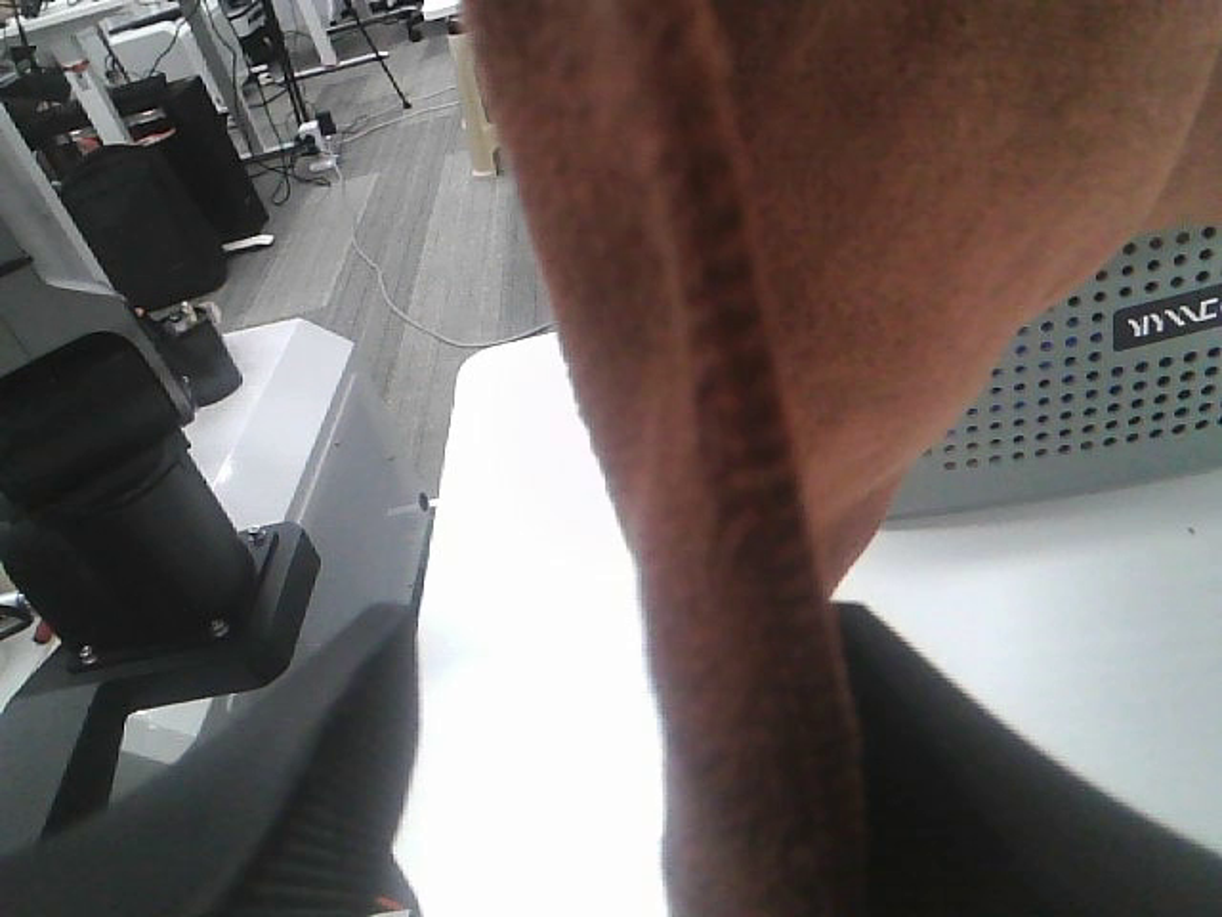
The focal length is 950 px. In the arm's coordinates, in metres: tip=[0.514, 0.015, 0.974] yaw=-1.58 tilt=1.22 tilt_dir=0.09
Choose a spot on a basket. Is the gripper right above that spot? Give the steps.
Basket: pixel (1070, 365)
Going straight down, the gripper lands: below the picture
Gap right in the picture ≈ 0.161 m
Gap up in the picture ≈ 0.263 m
Picture right, in the arm's axes = (cos(yaw), sin(yaw)) = (cos(-1.58), sin(-1.58)) = (-0.009, -1.000)
Picture up, in the arm's axes = (-sin(yaw), cos(yaw)) = (1.000, -0.009)
Move = gap right × picture right + gap up × picture up = 0.161 × (-0.009, -1.000) + 0.263 × (1.000, -0.009) = (0.262, -0.163) m
New position = tip + move = (0.514, 0.015) + (0.262, -0.163) = (0.776, -0.148) m
Distance to move = √(0.262² + (-0.163)²) = 0.309 m
Lined up (within 0.02 m)? 0.309 ≥ 0.02, so no
